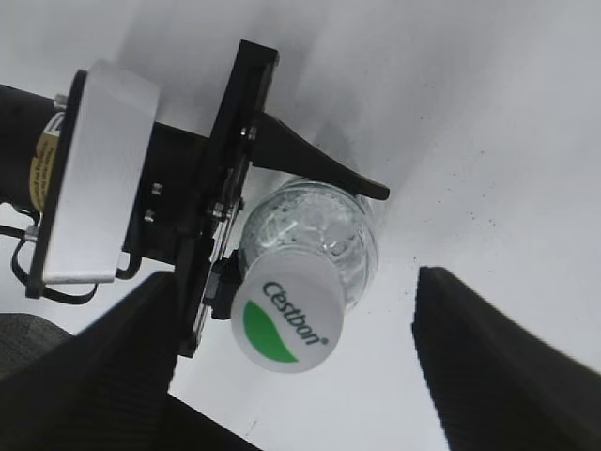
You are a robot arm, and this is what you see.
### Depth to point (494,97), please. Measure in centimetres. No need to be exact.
26

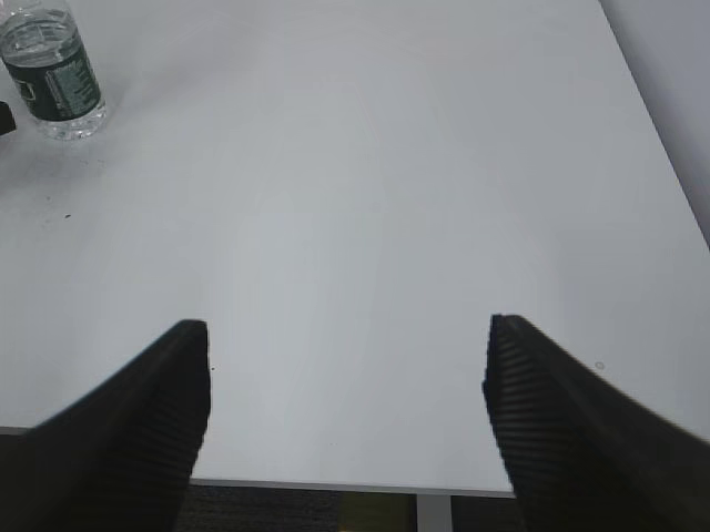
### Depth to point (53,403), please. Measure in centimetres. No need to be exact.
34

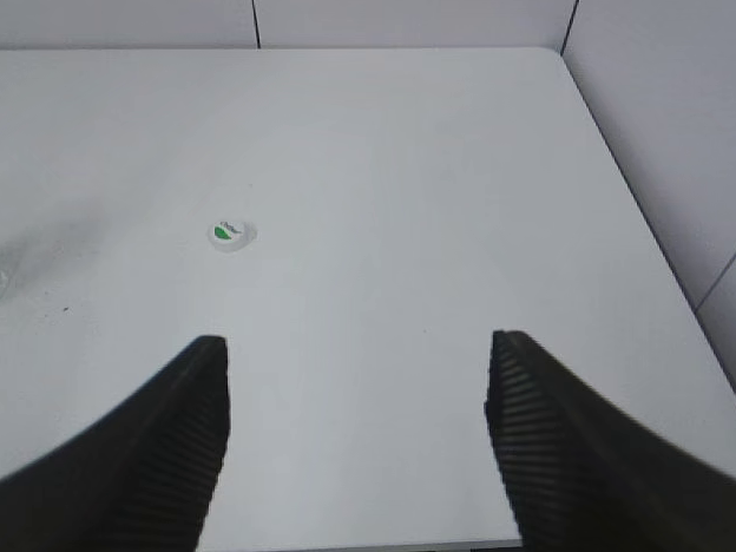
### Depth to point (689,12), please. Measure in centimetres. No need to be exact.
52

